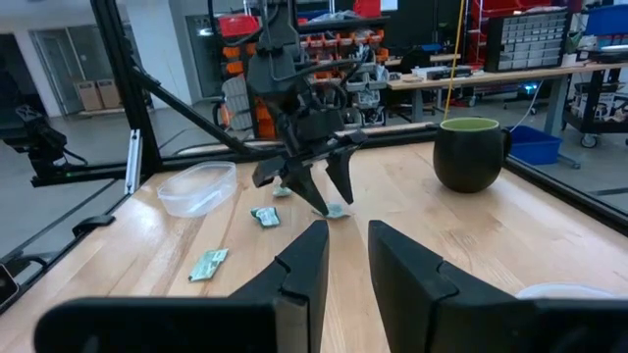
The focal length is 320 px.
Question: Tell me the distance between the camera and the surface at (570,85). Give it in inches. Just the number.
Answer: 118.6

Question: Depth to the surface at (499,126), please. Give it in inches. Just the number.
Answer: 18.6

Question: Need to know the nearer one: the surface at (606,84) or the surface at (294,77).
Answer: surface at (294,77)

